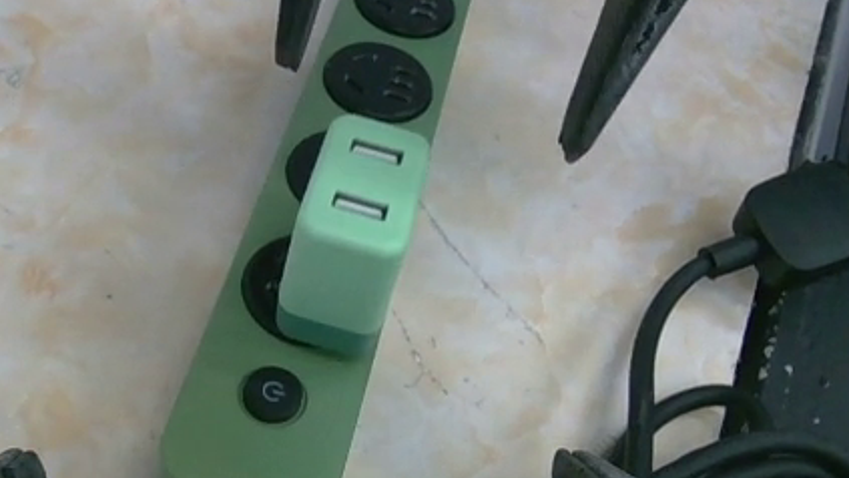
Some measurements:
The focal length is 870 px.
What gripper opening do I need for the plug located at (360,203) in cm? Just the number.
2.4
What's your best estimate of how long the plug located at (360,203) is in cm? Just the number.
5.7
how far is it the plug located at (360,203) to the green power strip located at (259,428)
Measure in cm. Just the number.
6.1
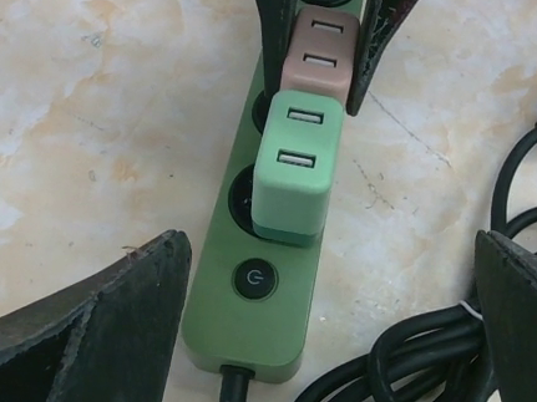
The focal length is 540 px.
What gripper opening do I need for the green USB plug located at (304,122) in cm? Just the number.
2.5
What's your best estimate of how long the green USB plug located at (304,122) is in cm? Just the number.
5.7
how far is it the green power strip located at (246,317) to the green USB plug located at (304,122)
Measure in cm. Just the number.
7.5
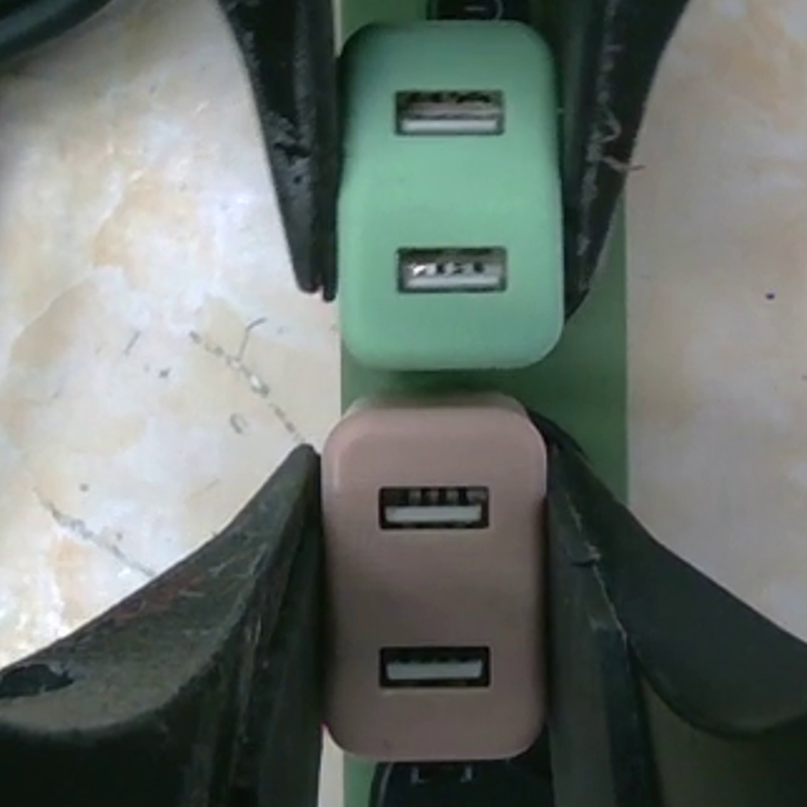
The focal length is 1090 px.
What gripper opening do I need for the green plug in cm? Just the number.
2.5
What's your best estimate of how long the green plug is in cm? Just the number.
3.9
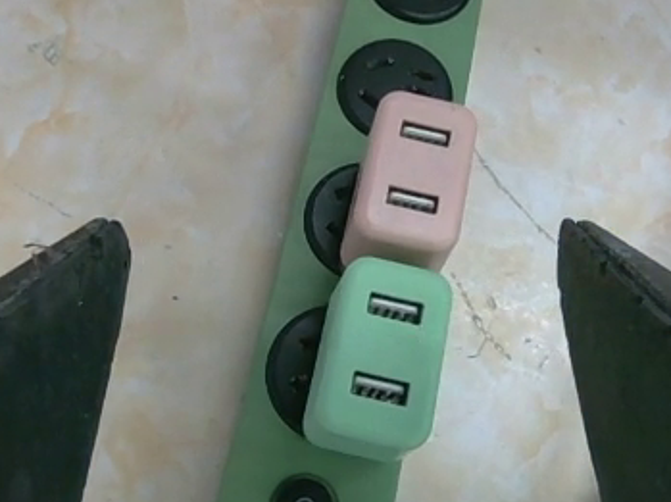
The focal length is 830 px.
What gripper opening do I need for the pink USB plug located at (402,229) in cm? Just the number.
2.6
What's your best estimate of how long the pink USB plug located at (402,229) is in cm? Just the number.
4.2
